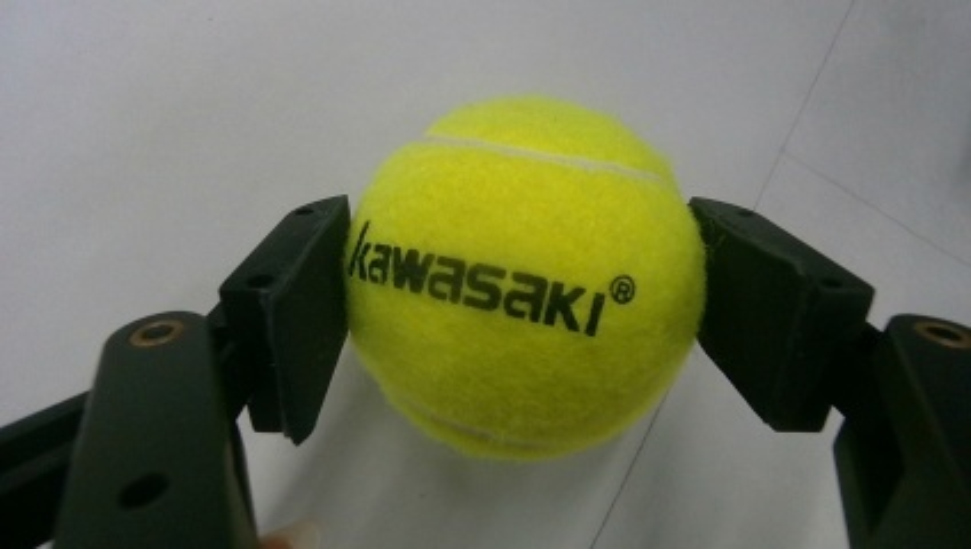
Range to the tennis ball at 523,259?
7.8 cm
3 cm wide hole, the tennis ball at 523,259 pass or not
Nope
